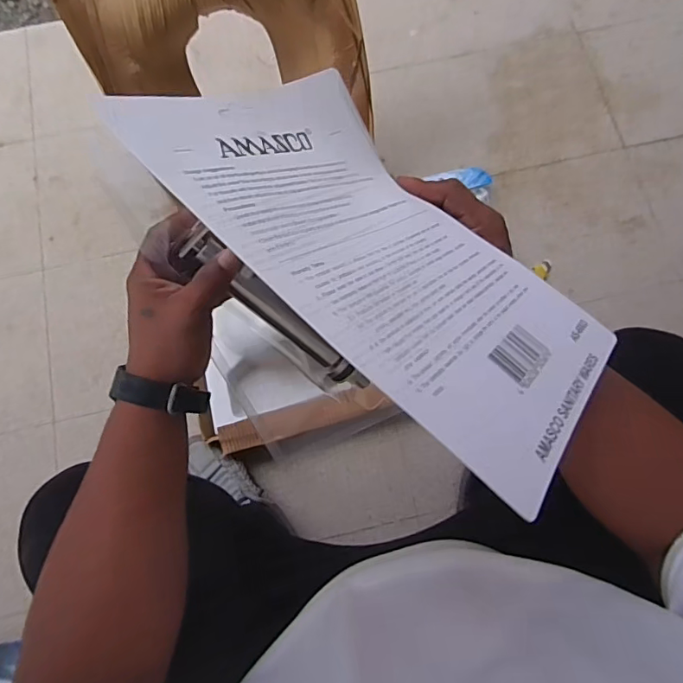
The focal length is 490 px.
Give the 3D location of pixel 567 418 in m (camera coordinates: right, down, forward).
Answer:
(0.121, 0.041, 0.261)

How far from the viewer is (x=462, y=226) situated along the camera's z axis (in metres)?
0.376

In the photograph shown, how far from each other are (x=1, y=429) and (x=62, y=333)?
206mm

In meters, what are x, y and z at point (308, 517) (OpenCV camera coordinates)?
(-0.057, 0.308, 0.875)

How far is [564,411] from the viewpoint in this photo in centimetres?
26.5

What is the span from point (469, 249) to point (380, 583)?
0.868 ft

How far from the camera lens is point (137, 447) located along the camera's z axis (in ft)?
1.240

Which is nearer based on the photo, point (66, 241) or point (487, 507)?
point (487, 507)

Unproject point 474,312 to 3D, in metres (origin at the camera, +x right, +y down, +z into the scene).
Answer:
(0.080, -0.018, 0.294)

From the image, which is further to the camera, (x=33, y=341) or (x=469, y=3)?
(x=469, y=3)

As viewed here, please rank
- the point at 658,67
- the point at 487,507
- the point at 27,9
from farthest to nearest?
1. the point at 27,9
2. the point at 658,67
3. the point at 487,507

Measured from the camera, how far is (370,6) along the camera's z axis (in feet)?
3.858

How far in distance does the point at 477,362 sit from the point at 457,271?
0.084 m

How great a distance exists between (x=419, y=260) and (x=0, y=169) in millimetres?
1136

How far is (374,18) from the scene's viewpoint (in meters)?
1.166

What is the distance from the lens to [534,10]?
3.681 feet

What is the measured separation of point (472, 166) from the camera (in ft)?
3.371

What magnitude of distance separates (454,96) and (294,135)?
0.841 meters

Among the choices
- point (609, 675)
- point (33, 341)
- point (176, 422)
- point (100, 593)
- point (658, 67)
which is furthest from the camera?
point (658, 67)

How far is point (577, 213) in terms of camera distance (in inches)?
39.28

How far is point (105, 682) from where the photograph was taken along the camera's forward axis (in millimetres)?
329

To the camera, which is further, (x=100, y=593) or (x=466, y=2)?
(x=466, y=2)

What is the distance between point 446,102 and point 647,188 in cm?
46.0
